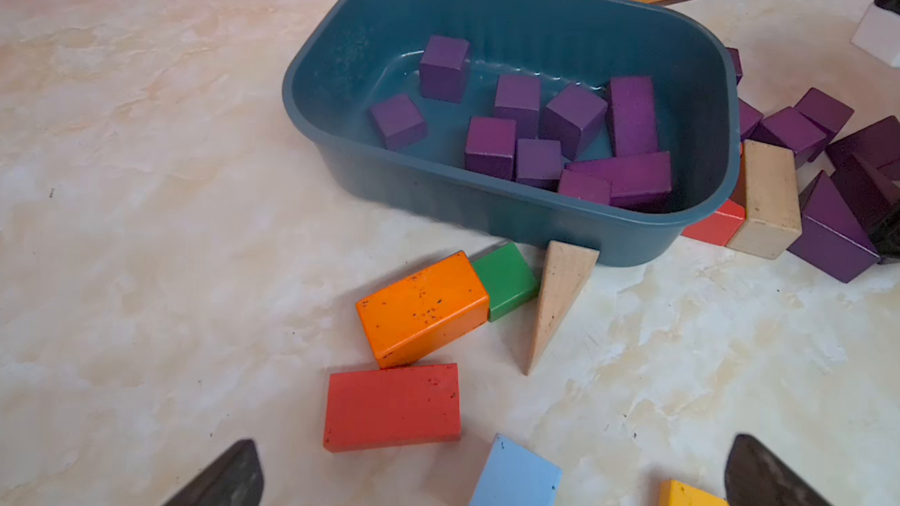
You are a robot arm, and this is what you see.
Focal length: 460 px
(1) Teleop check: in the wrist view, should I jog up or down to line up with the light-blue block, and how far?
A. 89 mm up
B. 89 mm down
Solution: B. 89 mm down
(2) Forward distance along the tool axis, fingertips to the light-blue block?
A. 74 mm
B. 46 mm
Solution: B. 46 mm
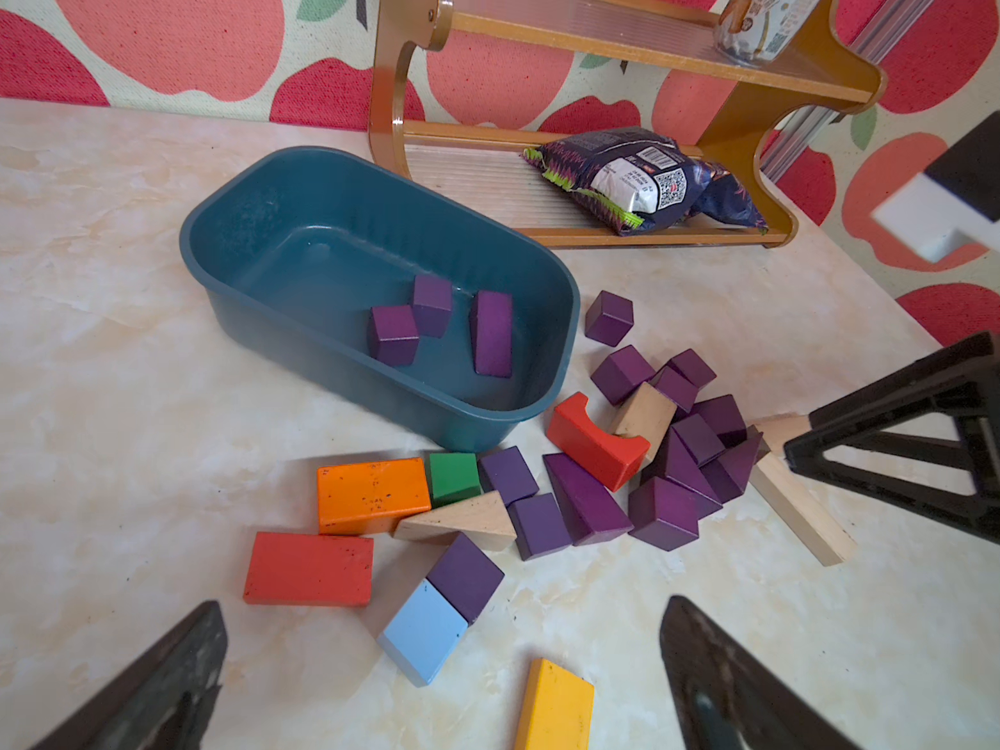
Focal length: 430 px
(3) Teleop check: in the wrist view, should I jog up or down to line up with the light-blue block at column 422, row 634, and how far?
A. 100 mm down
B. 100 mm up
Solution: A. 100 mm down
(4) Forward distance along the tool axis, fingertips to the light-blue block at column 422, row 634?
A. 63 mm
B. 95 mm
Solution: A. 63 mm
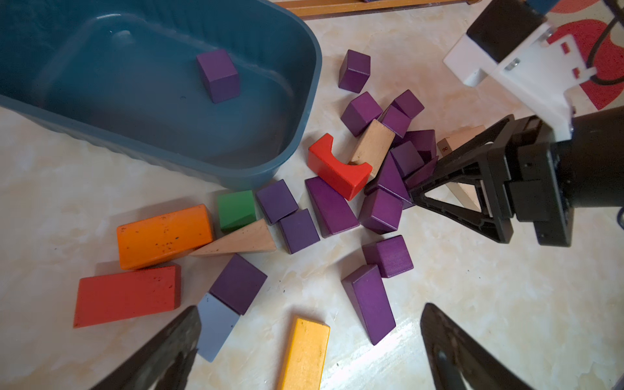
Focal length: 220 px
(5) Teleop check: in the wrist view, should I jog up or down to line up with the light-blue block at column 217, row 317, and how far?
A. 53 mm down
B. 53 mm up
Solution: A. 53 mm down
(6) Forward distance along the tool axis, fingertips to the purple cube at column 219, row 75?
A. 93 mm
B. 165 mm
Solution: B. 165 mm
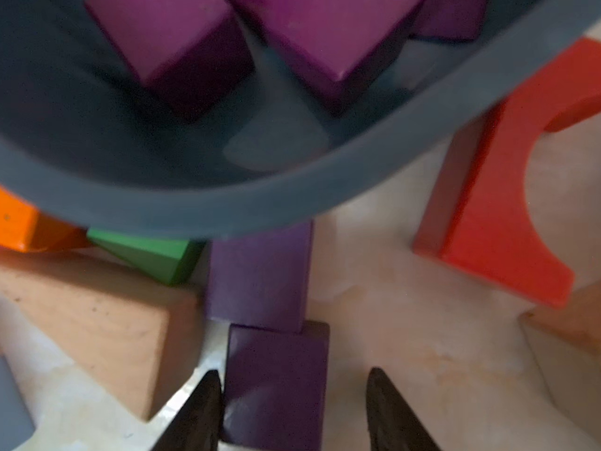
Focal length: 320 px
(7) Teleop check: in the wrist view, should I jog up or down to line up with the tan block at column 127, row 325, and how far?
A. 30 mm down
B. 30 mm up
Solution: B. 30 mm up
